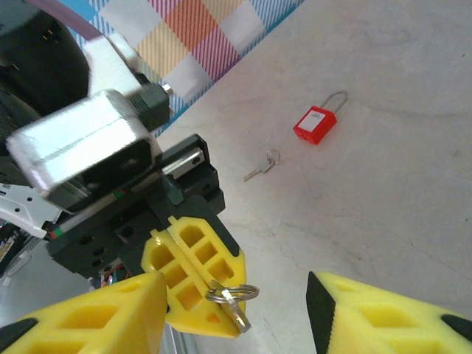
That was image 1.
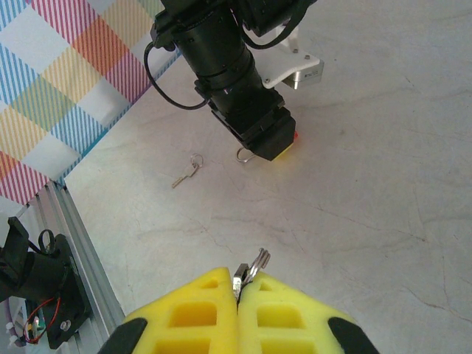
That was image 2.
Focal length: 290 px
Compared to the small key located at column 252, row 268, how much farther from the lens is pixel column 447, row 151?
19.4 cm

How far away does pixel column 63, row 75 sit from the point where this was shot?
60.9 cm

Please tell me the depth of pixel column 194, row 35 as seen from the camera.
23.3 cm

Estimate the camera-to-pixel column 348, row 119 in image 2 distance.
35.9 cm

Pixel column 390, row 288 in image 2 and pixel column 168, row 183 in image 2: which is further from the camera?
pixel column 168, row 183 in image 2

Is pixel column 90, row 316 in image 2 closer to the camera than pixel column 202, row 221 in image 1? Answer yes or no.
no

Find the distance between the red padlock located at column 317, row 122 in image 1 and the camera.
38.7 cm

